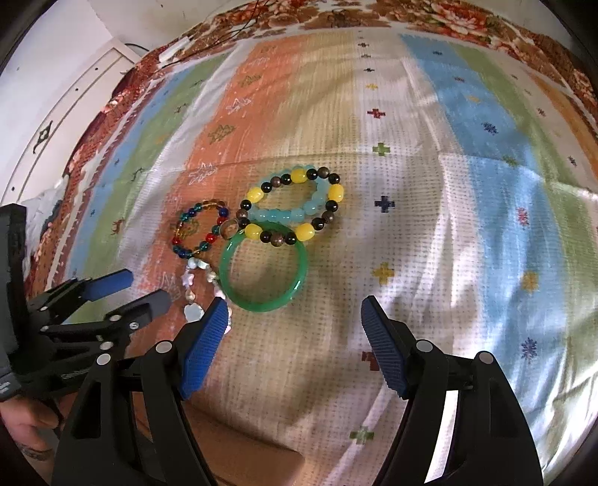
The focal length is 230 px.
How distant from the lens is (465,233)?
14.4 cm

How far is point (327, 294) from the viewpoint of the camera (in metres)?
0.160

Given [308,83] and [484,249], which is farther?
[308,83]

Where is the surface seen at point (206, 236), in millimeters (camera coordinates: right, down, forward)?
(-85, -8, 201)

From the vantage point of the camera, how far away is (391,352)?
74mm

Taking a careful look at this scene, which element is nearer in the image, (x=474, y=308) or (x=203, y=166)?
(x=474, y=308)

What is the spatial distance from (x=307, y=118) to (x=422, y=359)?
247 millimetres

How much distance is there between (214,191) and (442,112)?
27.1cm

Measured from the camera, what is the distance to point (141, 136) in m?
0.339

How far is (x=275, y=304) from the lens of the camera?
6.51 inches

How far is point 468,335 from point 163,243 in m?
0.288

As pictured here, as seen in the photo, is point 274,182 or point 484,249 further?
point 274,182

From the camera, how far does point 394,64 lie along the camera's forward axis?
0.245 m

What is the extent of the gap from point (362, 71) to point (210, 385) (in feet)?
1.334

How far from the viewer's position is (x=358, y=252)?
0.164m

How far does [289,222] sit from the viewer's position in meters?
0.185

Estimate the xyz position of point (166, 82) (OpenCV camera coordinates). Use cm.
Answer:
(-37.4, -46.1, 44.7)
